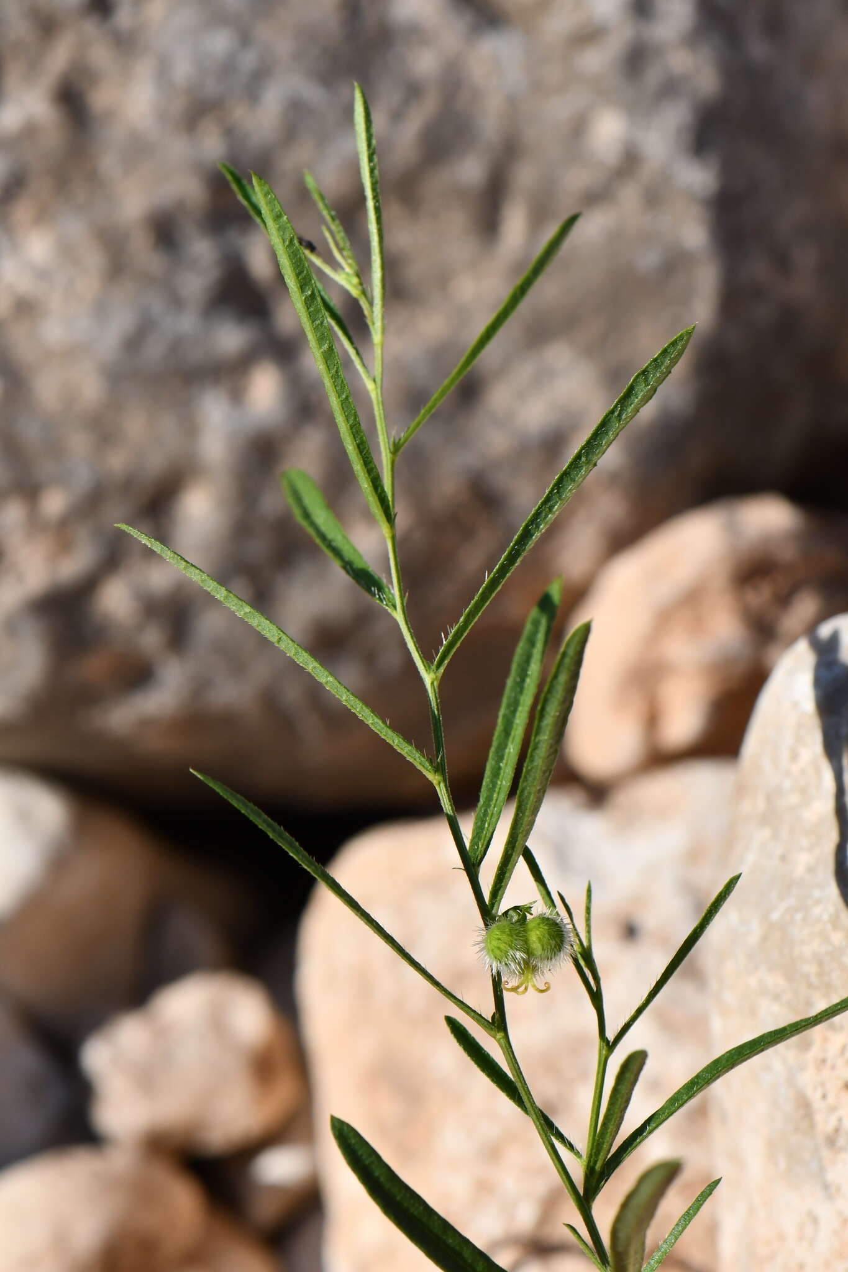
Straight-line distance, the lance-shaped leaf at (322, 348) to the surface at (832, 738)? 6 cm
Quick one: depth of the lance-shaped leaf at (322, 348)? 13 cm
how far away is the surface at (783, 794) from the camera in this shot 17 cm
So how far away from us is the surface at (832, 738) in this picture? 16 cm
